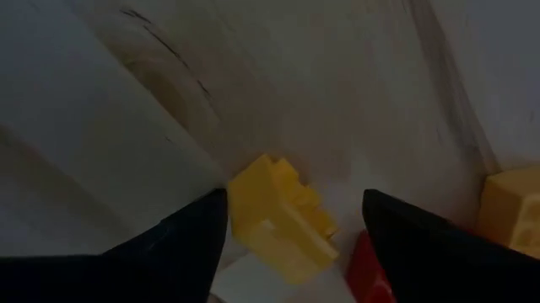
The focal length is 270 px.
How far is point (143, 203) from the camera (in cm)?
9.8
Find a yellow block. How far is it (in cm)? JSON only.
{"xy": [283, 227], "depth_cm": 8.6}
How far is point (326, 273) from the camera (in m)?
0.133
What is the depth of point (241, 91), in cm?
8.9
